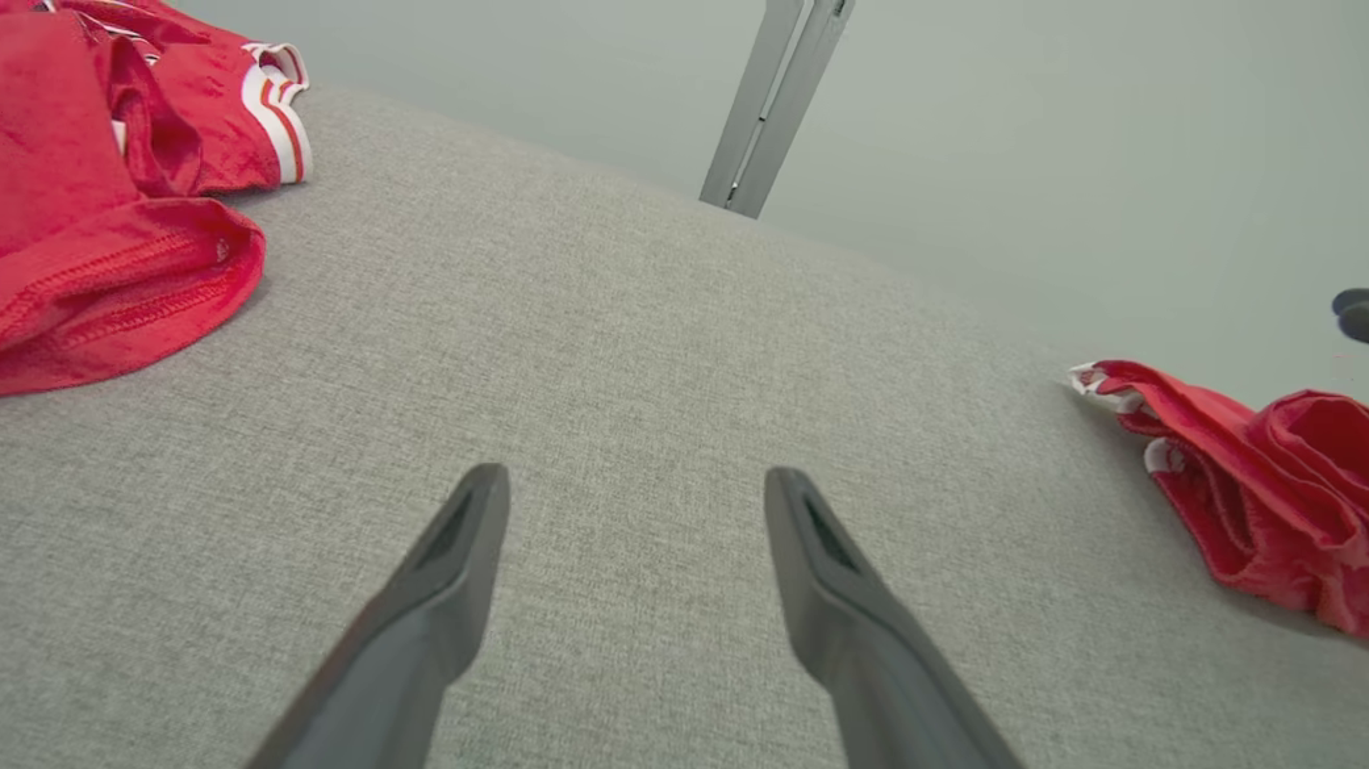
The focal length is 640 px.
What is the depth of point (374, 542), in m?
0.173
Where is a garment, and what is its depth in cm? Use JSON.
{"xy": [1288, 512], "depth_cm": 23.0}
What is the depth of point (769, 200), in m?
0.739
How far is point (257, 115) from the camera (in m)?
0.265
